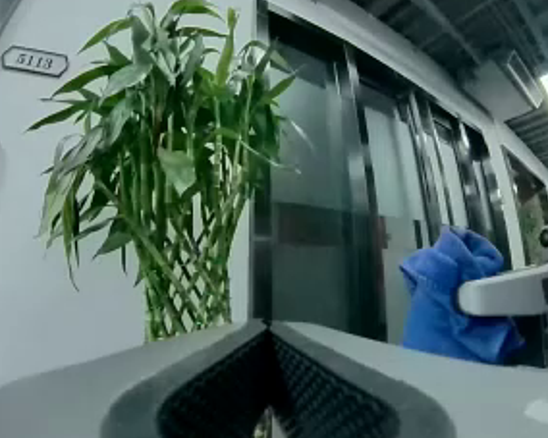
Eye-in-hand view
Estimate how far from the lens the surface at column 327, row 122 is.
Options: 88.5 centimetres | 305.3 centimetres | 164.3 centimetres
164.3 centimetres
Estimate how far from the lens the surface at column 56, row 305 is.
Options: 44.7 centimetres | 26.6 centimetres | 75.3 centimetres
75.3 centimetres
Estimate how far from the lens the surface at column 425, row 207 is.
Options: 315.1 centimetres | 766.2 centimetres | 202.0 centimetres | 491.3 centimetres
202.0 centimetres
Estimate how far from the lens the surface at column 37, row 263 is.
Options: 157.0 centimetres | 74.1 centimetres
74.1 centimetres
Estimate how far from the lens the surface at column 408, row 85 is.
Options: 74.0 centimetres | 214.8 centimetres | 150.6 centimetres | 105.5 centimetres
214.8 centimetres
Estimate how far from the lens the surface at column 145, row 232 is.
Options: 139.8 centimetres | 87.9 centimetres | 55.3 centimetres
55.3 centimetres
